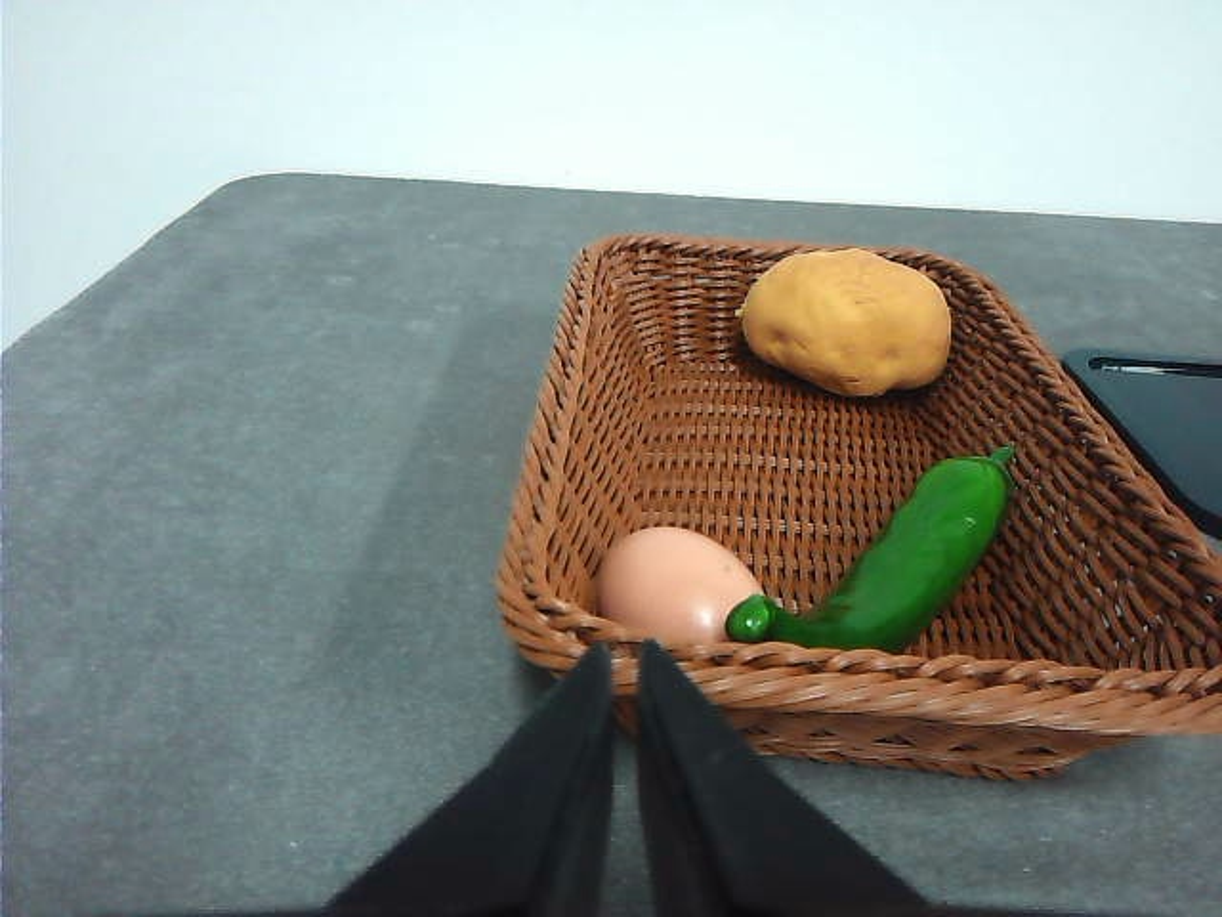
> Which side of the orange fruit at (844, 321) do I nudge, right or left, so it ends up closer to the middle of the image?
right
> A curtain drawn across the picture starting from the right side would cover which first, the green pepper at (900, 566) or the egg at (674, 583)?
the green pepper
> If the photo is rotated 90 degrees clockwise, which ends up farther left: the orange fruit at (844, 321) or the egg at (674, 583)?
the egg
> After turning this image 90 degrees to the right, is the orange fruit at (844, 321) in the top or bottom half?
bottom
